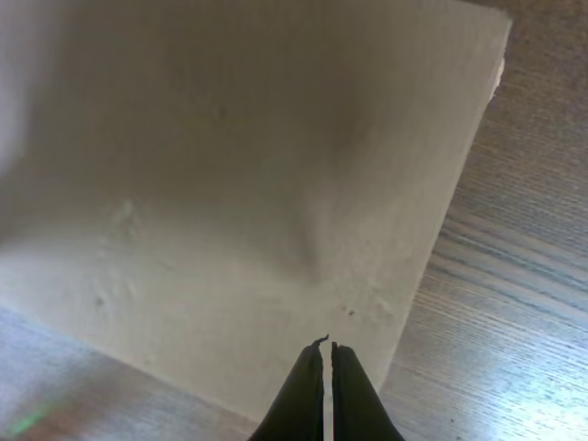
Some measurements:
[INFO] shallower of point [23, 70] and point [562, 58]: Point [23, 70].
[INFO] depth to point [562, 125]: 0.181 m.
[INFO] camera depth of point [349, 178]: 0.111 m.
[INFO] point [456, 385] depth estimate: 0.232 m.
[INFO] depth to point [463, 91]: 0.099 m.
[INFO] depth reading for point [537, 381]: 0.215 m.
